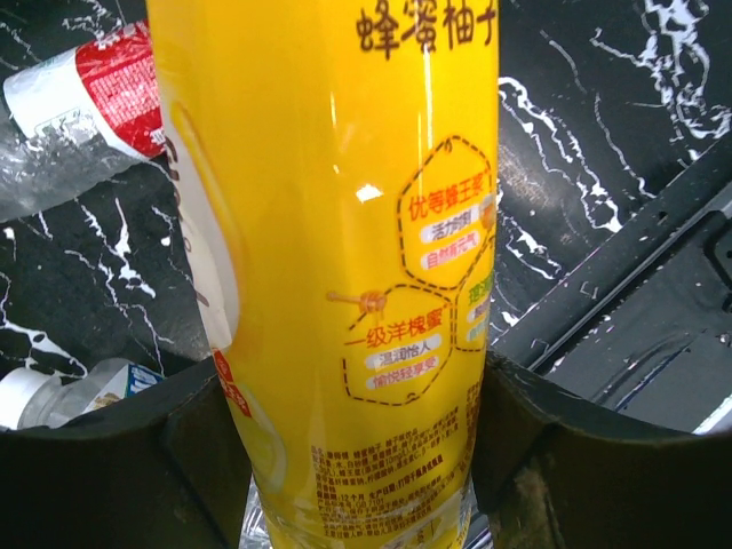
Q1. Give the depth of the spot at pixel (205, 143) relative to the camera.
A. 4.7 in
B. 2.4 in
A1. B

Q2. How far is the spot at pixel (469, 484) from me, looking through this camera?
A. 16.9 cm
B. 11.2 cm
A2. B

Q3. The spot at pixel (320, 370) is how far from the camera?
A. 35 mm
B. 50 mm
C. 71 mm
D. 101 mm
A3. C

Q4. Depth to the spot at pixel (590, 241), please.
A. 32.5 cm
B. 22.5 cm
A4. A

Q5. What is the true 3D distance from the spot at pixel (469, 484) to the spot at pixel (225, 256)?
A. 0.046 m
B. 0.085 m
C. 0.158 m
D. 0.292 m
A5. B

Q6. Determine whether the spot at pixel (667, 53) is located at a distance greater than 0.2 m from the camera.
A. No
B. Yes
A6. B

